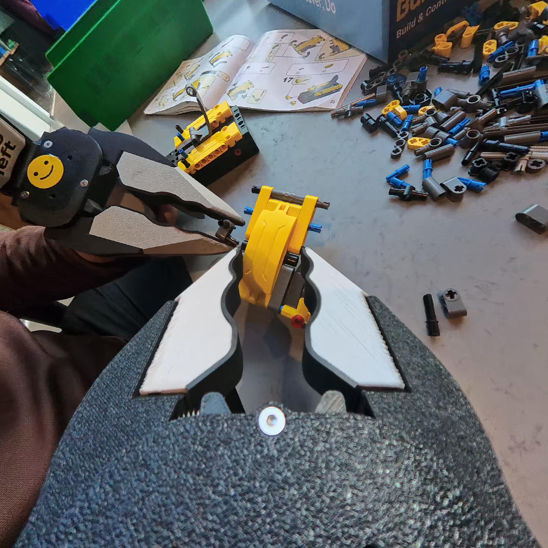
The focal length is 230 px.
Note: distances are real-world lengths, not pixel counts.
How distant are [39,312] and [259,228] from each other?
1.456ft

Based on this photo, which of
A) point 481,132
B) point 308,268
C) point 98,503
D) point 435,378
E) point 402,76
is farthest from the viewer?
point 402,76

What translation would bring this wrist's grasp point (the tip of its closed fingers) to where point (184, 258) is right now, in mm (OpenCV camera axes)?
(-90, -2, 79)

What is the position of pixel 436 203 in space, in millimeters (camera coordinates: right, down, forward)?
(107, -46, 152)

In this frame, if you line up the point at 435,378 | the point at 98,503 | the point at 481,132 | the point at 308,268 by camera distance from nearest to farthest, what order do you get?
1. the point at 98,503
2. the point at 435,378
3. the point at 308,268
4. the point at 481,132

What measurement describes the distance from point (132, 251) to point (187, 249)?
0.037 m

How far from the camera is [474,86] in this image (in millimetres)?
172

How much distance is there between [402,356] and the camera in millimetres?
71

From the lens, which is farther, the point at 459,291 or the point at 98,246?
the point at 98,246

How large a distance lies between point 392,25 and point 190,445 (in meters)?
0.298

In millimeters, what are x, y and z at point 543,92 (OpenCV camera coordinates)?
(167, -112, 143)

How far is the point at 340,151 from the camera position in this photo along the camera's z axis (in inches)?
7.93

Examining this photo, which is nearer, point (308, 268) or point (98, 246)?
point (308, 268)

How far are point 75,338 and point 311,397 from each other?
299 mm

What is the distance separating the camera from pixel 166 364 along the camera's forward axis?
0.068 meters

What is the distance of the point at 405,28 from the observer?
193 mm

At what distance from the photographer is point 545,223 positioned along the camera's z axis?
0.119 m

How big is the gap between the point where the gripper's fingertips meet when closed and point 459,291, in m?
0.110

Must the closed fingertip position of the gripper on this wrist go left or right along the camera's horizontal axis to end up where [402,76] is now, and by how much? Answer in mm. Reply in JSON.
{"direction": "right", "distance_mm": 111}

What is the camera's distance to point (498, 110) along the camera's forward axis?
0.152m

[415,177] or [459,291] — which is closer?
[459,291]

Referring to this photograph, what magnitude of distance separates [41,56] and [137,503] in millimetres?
7383

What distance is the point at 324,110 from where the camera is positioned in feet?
0.746

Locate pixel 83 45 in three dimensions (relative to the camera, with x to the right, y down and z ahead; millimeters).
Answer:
(-283, -340, 342)

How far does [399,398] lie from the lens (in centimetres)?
6.0

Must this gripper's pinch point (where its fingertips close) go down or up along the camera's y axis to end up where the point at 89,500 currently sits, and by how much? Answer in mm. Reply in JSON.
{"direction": "down", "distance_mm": 54}

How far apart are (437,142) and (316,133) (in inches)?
4.07
